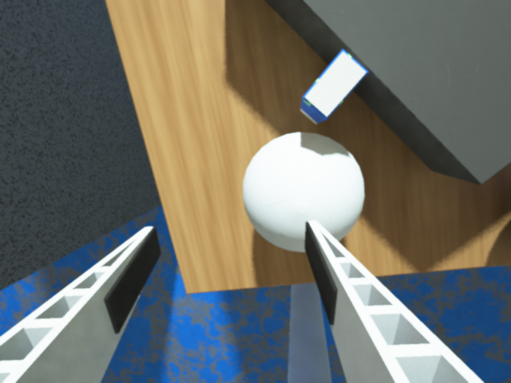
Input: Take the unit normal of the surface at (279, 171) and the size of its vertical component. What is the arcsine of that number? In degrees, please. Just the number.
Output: 53
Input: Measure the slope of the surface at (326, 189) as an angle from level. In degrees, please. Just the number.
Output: 23
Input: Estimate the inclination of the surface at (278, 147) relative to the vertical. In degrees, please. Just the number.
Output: 28
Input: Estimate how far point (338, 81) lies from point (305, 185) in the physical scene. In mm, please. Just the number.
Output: 44
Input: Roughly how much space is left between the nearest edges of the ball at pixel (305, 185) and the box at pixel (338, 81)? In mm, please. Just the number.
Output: 6
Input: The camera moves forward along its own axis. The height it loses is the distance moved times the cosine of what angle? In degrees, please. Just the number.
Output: 16
